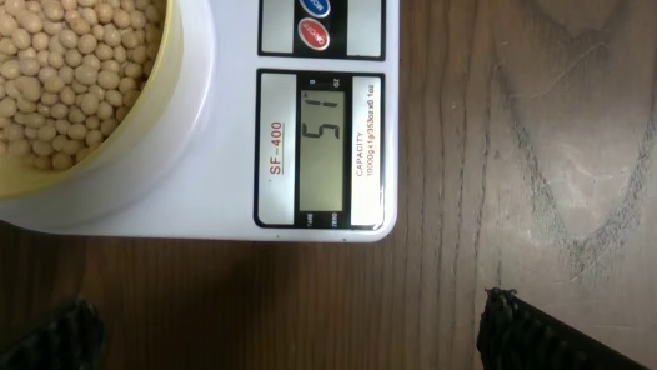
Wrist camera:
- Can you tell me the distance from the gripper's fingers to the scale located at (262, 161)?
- 8.9 centimetres
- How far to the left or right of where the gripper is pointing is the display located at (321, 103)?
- right by 1.3 centimetres
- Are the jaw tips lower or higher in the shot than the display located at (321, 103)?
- lower
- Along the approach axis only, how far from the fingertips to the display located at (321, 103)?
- 10.2 centimetres
